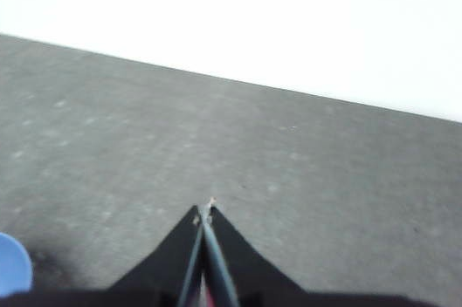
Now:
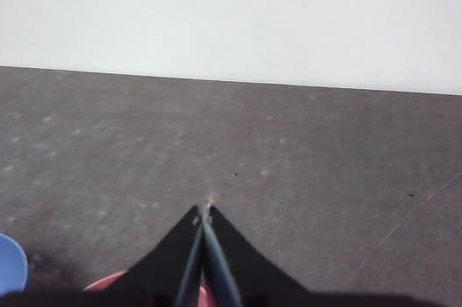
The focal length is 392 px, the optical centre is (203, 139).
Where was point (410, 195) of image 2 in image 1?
[415, 230]
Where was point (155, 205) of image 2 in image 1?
[160, 211]
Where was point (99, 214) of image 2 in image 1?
[104, 214]
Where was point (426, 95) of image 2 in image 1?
[444, 121]
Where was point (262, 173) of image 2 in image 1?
[270, 188]
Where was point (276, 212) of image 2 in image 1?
[280, 233]
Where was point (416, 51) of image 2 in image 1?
[441, 75]
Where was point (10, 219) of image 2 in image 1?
[17, 210]
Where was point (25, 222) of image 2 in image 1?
[32, 215]
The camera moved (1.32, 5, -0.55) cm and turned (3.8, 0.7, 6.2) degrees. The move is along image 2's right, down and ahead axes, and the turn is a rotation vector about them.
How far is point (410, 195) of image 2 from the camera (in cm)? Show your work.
Same point in image 1: (415, 230)
Lens distortion: small
Without the rotation = (415, 230) rotated by (-3.8, -0.7, -6.2) degrees = (422, 234)
Disparity in y = 234 − 195 = 39 px
Pixels from centre = 234 − 139 = 95 px
Depth = (focal length × move down − pixels from centre × move ahead) ÷ disparity = (392 × 5 − 95 × (-0.55)) ÷ 39 = (1960 − (-52.25)) ÷ 39 = 2012.25 ÷ 39 = 51.6 cm
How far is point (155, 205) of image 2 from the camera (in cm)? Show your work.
Same point in image 1: (160, 211)
Lens distortion: small
Without the rotation = (160, 211) rotated by (-3.8, -0.7, -6.2) degrees = (164, 243)
Disparity in y = 243 − 205 = 38 px
Pixels from centre = 243 − 139 = 104 px
Depth = (focal length × move down − pixels from centre × move ahead) ÷ disparity = (392 × 5 − 104 × (-0.55)) ÷ 38 = (1960 − (-57.2)) ÷ 38 = 2017.2 ÷ 38 = 53.1 cm
